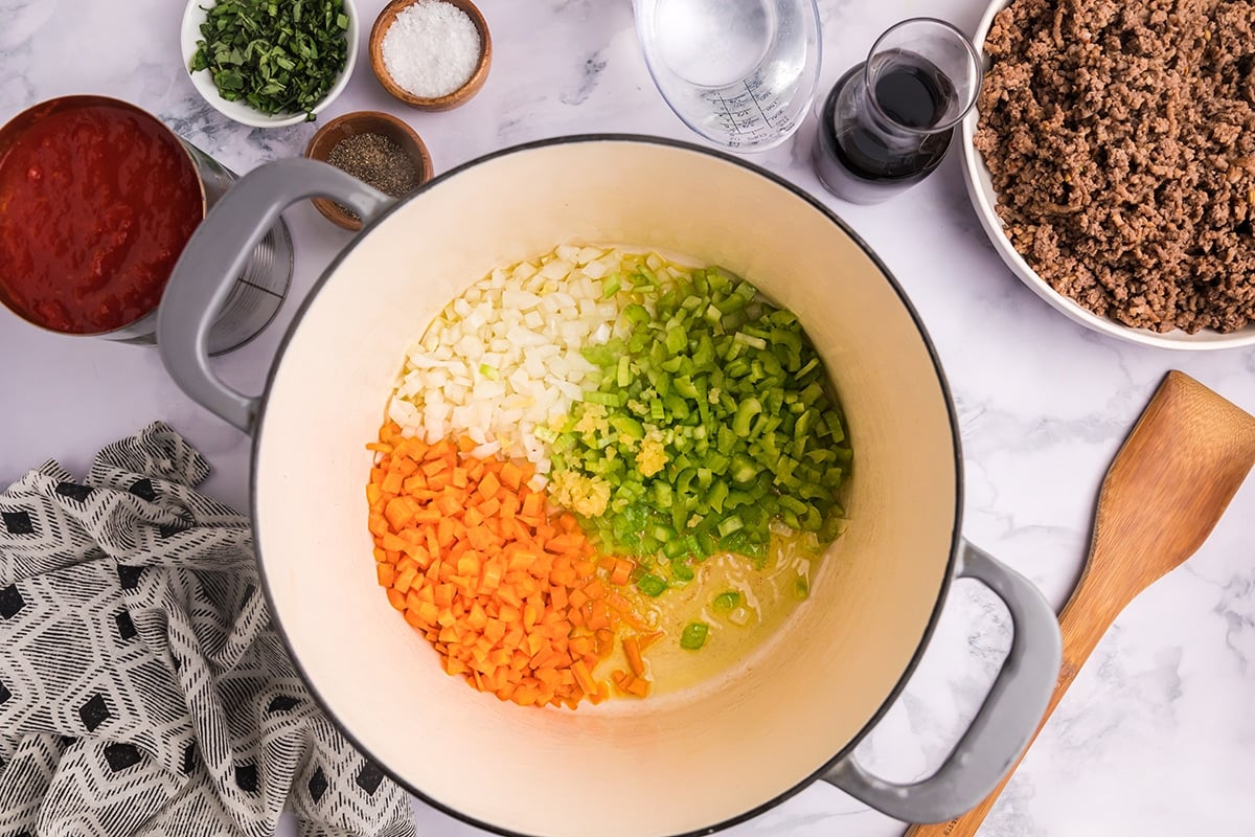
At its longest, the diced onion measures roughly 13.6 centimeters.
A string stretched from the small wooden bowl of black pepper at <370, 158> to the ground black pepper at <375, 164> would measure 0.4 centimeters.
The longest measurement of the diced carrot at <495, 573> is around 17.3 centimeters.
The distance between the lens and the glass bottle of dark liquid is 53.5 centimeters.
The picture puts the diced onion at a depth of 55.8 centimeters.
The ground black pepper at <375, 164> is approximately 4.4 centimeters in width.
